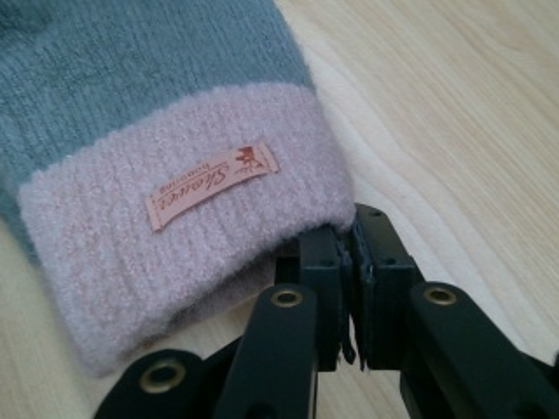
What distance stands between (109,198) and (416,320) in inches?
3.07

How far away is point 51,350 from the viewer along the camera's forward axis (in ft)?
0.513

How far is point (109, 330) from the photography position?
0.091 m

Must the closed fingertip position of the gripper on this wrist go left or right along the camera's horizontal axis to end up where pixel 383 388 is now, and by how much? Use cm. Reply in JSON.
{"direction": "right", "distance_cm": 2.5}

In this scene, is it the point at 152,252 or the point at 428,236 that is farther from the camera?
the point at 428,236

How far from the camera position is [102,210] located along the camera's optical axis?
0.097 metres

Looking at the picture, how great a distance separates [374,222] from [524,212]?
0.126 m

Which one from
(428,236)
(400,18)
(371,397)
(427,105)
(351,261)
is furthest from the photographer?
(400,18)

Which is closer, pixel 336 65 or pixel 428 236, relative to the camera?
pixel 428 236

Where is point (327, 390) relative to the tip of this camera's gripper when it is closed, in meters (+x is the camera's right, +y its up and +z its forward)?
(0.002, -0.066, 0.039)

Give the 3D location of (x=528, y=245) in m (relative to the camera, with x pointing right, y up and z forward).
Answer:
(0.117, -0.017, 0.170)

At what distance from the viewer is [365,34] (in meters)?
0.213

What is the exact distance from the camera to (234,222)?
9.2 cm

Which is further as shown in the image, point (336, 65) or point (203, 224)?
point (336, 65)

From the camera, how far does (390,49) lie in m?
0.209

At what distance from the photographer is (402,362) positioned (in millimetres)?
75

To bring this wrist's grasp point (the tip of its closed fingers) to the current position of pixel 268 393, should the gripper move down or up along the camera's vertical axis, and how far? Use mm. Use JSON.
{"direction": "down", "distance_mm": 17}

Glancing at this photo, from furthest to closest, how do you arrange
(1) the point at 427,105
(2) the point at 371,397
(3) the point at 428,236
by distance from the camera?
(1) the point at 427,105 > (3) the point at 428,236 > (2) the point at 371,397

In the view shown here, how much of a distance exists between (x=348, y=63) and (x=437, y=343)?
18.0cm

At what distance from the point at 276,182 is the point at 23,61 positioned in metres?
0.089

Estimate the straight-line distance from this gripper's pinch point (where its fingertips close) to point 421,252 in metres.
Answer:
0.077

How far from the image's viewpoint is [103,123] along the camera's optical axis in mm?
111

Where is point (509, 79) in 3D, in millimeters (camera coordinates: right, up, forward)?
(128, 73, 202)

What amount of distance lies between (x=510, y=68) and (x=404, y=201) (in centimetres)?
10.7

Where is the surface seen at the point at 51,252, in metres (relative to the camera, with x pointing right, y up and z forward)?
(-0.055, -0.010, 0.095)

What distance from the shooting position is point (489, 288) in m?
0.164

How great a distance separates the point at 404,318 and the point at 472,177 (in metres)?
0.134
